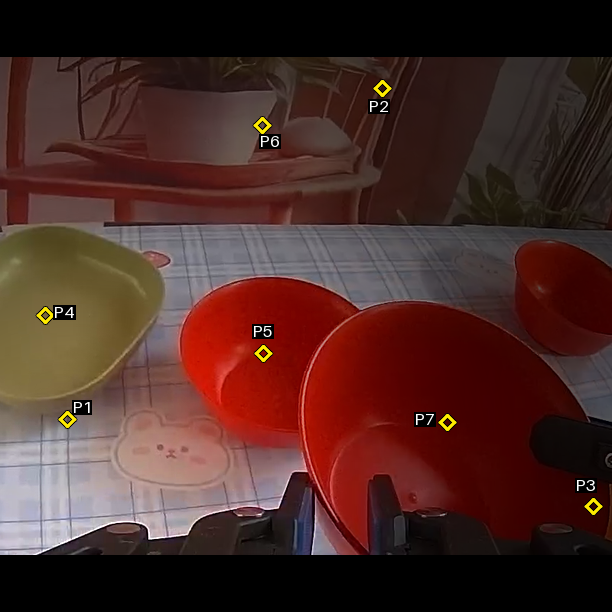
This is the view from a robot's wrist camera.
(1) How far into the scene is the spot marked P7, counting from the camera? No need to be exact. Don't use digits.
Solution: twenty centimetres
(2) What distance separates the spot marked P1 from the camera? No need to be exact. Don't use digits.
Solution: thirty-one centimetres
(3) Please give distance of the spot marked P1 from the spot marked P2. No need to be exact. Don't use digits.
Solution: forty-seven centimetres
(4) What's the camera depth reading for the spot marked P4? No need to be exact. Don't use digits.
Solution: thirty-six centimetres
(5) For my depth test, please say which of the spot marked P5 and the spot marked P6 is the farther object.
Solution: the spot marked P6
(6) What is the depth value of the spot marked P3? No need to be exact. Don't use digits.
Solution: seventeen centimetres
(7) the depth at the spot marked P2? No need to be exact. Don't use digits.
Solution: fifty-nine centimetres
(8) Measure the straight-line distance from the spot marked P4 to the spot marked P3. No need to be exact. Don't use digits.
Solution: thirty-four centimetres
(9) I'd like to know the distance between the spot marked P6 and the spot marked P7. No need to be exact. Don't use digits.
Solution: forty-six centimetres
